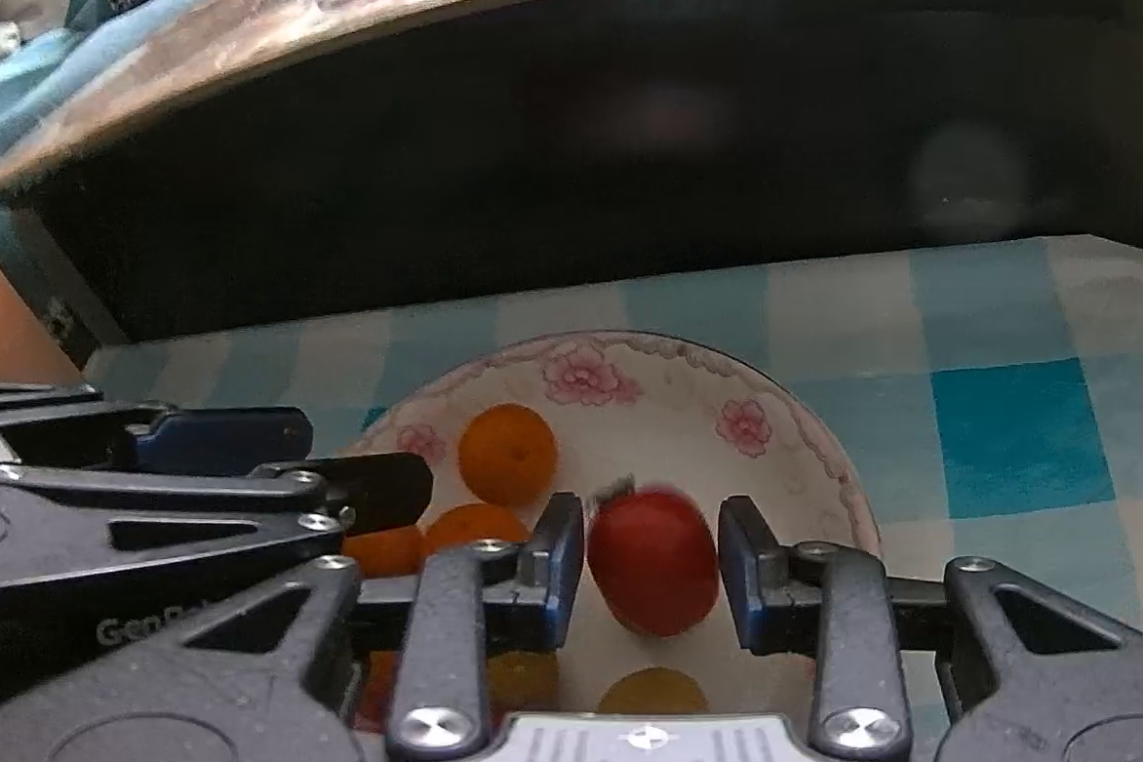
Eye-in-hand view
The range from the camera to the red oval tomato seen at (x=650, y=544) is 0.13 m.
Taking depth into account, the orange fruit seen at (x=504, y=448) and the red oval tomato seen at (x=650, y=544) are 0.10 m apart.
